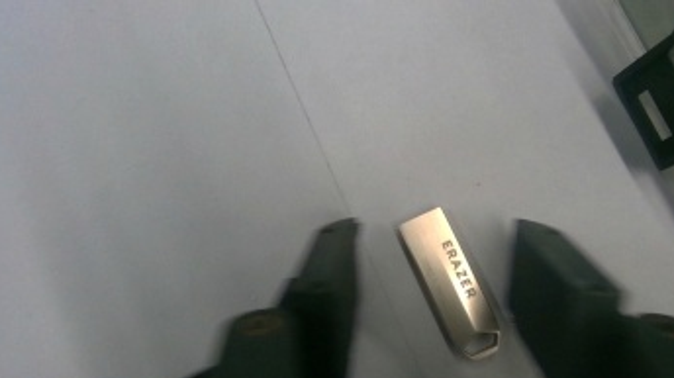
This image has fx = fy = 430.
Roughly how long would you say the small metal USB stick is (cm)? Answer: It's 3.8 centimeters long.
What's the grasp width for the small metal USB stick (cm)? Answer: 1.3 centimeters or so.
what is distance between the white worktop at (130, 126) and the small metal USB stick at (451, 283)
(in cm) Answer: Straight line: 9.7 centimeters.
